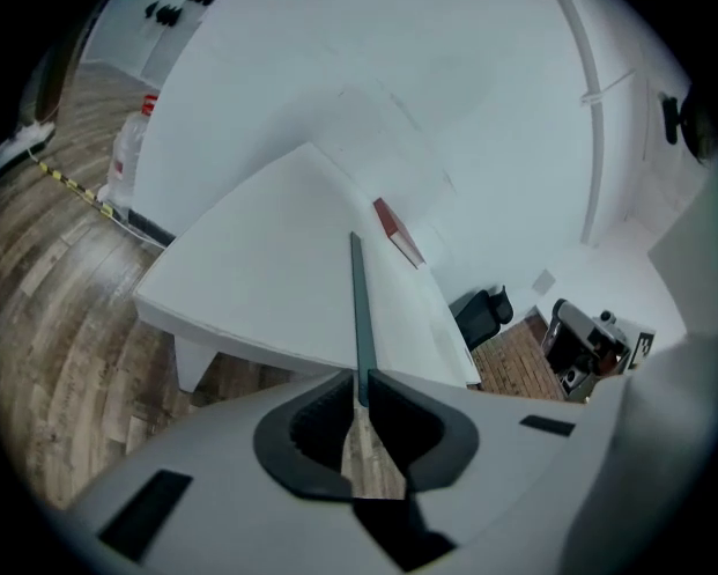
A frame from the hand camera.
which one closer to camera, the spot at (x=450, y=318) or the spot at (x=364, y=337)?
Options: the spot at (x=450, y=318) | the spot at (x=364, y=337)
the spot at (x=364, y=337)
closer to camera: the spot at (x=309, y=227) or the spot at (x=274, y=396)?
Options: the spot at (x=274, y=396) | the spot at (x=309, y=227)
the spot at (x=274, y=396)
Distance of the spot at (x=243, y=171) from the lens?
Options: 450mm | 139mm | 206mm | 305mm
450mm
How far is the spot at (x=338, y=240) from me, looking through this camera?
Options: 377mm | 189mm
189mm
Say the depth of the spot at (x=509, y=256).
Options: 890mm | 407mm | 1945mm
890mm
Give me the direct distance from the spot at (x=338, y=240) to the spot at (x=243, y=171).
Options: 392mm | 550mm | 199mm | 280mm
550mm
